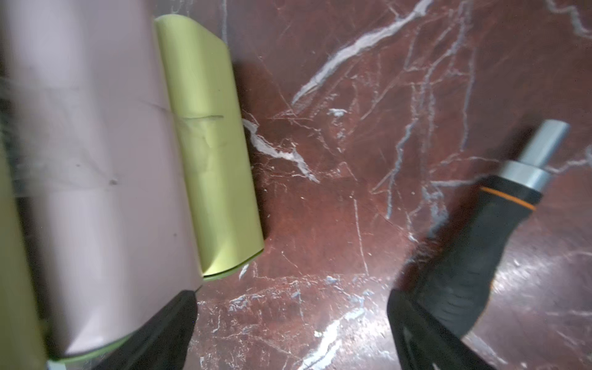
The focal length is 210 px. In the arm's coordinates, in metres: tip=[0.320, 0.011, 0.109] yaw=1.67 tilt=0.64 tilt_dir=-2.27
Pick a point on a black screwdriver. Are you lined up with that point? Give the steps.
Black screwdriver: pixel (453, 287)
Where the gripper would land if it went straight down: (344, 241)
Gap right in the picture ≈ 0.073 m
Gap up in the picture ≈ -0.007 m
Picture right, in the arm's axes = (cos(yaw), sin(yaw)) = (cos(1.67), sin(1.67)) = (-0.099, 0.995)
Picture up, in the arm's axes = (-sin(yaw), cos(yaw)) = (-0.995, -0.099)
Move = gap right × picture right + gap up × picture up = 0.073 × (-0.099, 0.995) + (-0.007) × (-0.995, -0.099) = (0.000, 0.073) m
Target = tip + move = (0.320, 0.011) + (0.000, 0.073) = (0.320, 0.084) m
Distance to move = √(0.000² + 0.073²) = 0.073 m
Lined up (within 0.02 m)? 0.073 ≥ 0.02, so no
